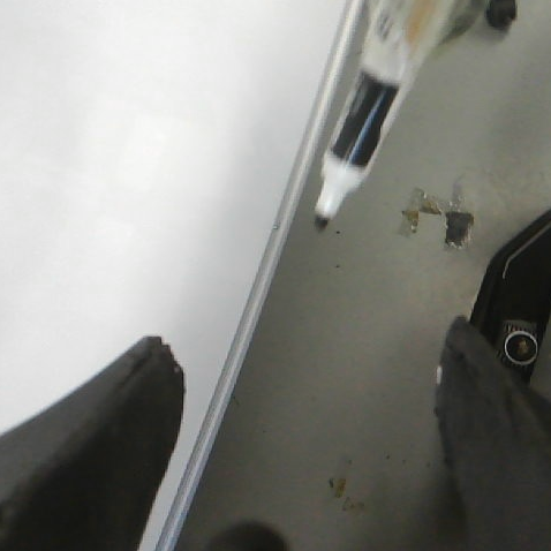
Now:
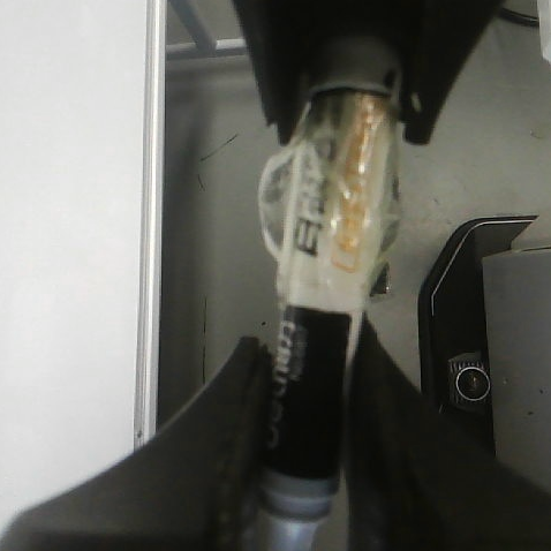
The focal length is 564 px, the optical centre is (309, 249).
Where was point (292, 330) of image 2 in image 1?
moved
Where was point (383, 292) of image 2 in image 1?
[459, 243]
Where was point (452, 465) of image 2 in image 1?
on the gripper
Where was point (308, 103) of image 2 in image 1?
moved
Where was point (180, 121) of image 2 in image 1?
hidden
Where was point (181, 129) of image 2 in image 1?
hidden
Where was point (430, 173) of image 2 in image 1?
[544, 148]
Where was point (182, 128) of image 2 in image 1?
hidden
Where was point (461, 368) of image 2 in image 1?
[515, 331]
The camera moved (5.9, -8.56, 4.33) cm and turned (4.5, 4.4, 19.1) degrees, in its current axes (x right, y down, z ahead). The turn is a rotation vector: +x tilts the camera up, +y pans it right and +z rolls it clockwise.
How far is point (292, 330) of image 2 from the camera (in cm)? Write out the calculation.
In image 1: it moved, so can't triangulate
Depth ≈ 10.6 cm
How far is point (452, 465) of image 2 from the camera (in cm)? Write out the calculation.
In image 1: it moves with the camera, so can't triangulate
Depth ≈ 7.3 cm
